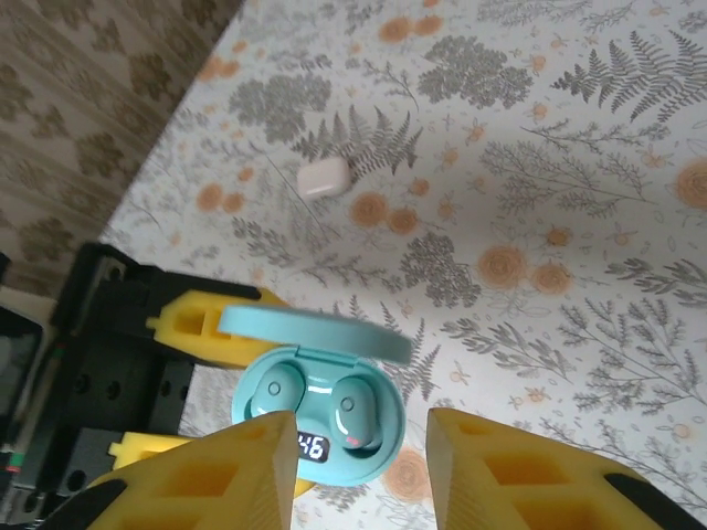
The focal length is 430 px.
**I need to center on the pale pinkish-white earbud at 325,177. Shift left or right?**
Left

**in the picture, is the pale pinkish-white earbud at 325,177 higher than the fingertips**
Yes

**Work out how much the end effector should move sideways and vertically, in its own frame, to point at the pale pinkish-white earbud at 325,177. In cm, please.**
3.2 cm left and 3.8 cm down

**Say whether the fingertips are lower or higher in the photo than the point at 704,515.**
Higher

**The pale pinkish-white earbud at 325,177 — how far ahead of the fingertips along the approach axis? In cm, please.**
38.6 cm

